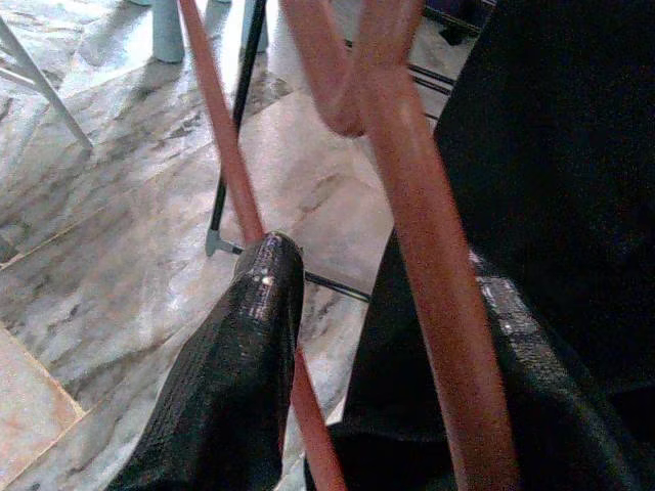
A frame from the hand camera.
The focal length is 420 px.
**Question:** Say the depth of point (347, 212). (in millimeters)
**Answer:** 968

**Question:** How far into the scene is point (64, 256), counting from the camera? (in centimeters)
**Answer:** 76.2

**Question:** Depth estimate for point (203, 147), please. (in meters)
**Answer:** 0.968

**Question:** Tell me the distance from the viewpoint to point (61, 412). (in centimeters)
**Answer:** 63.5

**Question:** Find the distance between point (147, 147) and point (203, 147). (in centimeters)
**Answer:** 11.9

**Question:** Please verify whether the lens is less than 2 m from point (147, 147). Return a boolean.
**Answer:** true

